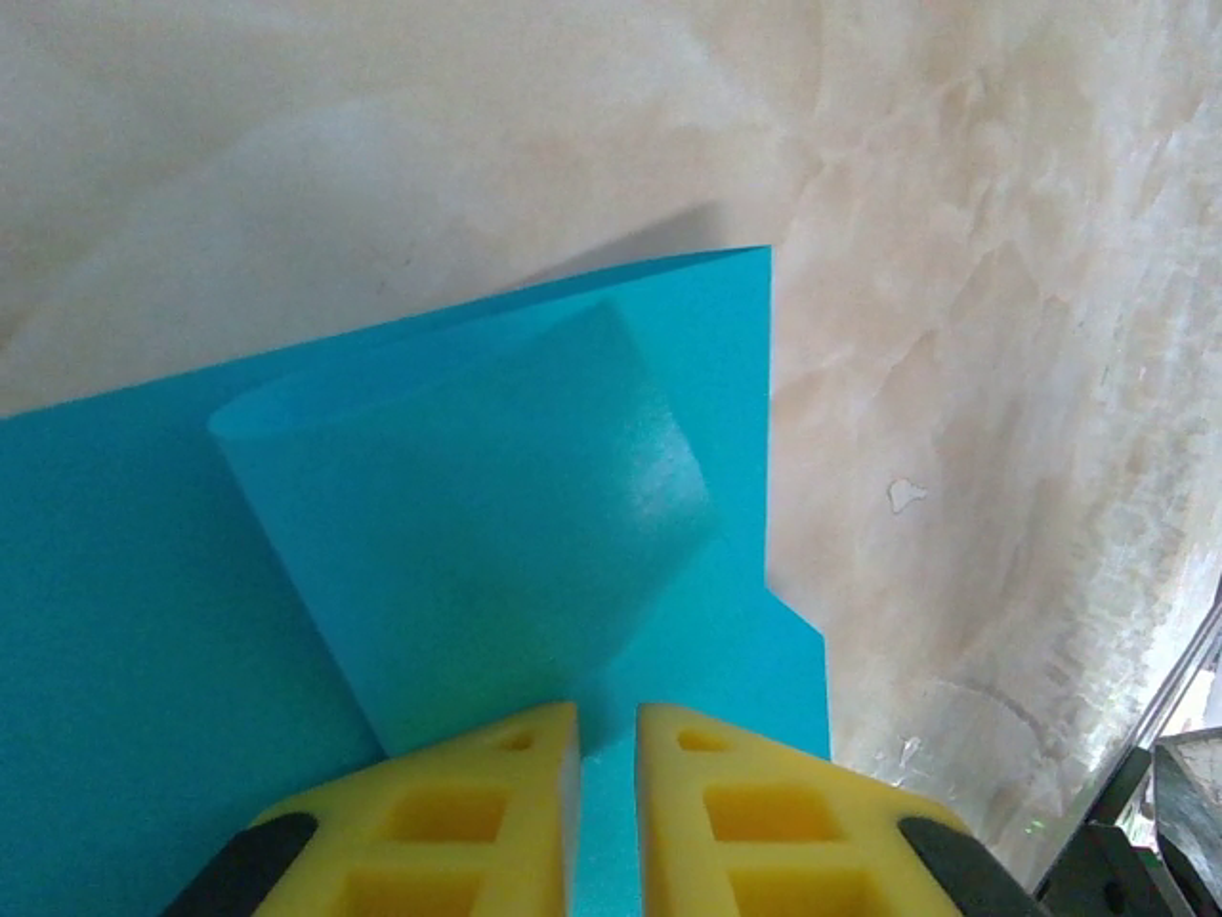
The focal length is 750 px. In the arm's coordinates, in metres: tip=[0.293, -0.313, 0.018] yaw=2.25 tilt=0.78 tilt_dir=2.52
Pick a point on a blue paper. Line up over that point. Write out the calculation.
Blue paper: pixel (176, 696)
Spot straight below the gripper: (604, 738)
Error right in the image ≈ -0.044 m
Error up in the image ≈ 0.023 m
Image right, in the arm's axes = (cos(yaw), sin(yaw)) = (cos(2.25), sin(2.25)) = (-0.628, 0.778)
Image up, in the arm's axes = (-sin(yaw), cos(yaw)) = (-0.778, -0.628)
Move = error right × image right + error up × image up = -0.044 × (-0.628, 0.778) + 0.023 × (-0.778, -0.628) = (0.010, -0.049) m
Goal = tip + move = (0.293, -0.313) + (0.010, -0.049) = (0.303, -0.362) m
Length of the move = √(0.010² + (-0.049)²) = 0.050 m
Lined up already (within 0.02 m)? 0.050 ≥ 0.02, so no
